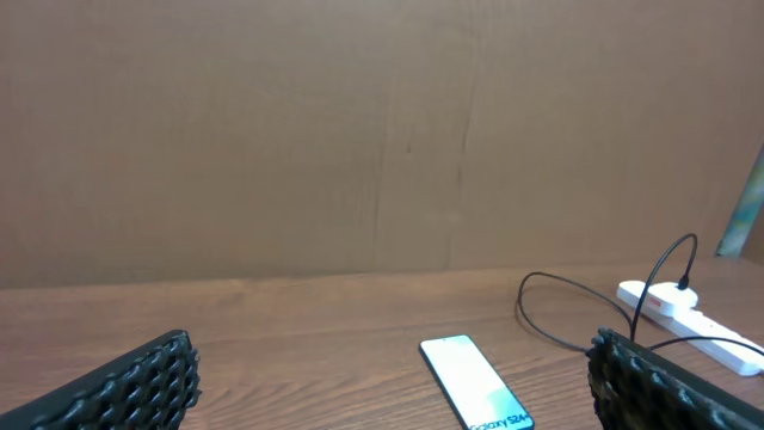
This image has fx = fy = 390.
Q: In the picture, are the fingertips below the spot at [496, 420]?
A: No.
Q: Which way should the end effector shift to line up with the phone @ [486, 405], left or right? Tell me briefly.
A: To bring the tool in line with the phone @ [486, 405], nudge it right.
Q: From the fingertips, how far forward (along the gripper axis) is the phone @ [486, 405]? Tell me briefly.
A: The approach depth from the fingertips to the phone @ [486, 405] is about 0.222m.
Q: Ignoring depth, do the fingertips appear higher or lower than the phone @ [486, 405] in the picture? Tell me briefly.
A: The fingertips are higher in the picture.
